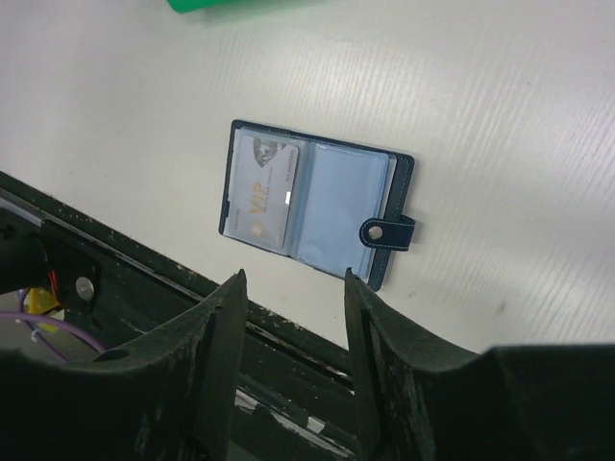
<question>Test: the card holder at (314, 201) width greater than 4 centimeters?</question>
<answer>yes</answer>
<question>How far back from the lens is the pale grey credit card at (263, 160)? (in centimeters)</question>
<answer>roughly 30.8 centimeters</answer>
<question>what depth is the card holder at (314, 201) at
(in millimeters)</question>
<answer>roughly 296 millimeters</answer>
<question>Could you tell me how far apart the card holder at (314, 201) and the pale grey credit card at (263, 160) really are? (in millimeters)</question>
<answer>roughly 55 millimeters</answer>
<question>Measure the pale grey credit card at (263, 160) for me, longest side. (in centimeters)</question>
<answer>roughly 9.0 centimeters</answer>
